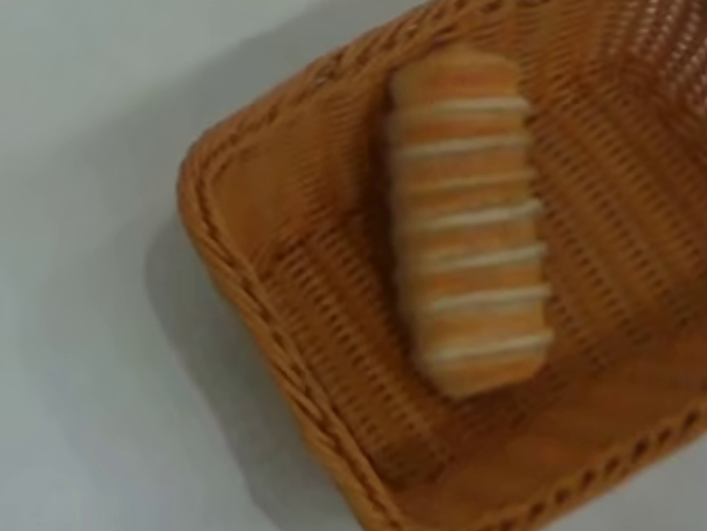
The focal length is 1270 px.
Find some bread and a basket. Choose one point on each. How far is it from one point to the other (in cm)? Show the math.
Bread: pixel (466, 221), depth ≈ 53.0 cm
Basket: pixel (298, 273), depth ≈ 56.8 cm
Difference across the image ≈ 6.9 cm
Depth difference = 56.8 - 53.0 = 3.8 cm
Distance = √(difference across the image² + depth difference²) = √(6.9² + 3.8²) = 7.9 cm
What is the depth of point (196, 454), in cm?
52.6
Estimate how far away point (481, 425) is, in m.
0.541
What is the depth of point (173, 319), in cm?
54.8
